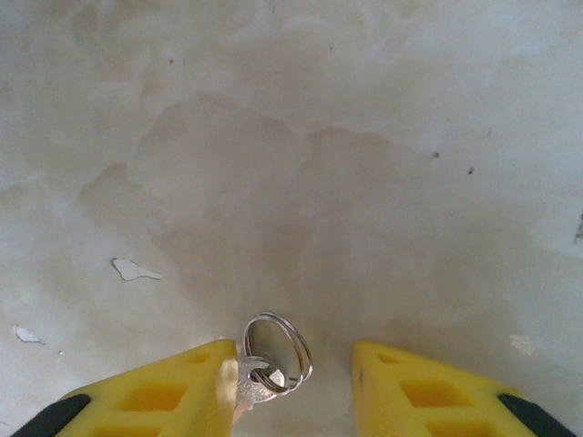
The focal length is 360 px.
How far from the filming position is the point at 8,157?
0.353ft

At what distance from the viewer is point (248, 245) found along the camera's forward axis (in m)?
0.094

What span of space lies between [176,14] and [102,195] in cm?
5.3

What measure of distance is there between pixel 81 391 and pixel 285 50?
3.22 inches

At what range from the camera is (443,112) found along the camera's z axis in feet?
0.250

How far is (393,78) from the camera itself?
7.7 cm

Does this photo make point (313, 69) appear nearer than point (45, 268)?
Yes

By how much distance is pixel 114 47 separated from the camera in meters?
0.092

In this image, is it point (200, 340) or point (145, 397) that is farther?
point (200, 340)

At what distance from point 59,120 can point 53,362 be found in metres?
0.081

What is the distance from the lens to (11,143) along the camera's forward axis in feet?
0.348

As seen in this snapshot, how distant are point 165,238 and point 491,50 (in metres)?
0.090

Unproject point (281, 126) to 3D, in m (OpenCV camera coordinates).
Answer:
(-0.003, -0.023, 0.085)

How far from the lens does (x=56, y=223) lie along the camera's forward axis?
0.355ft

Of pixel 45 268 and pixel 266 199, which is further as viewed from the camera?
pixel 45 268

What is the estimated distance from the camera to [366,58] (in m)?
0.078

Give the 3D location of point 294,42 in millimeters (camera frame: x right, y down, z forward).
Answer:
(1, -41, 81)
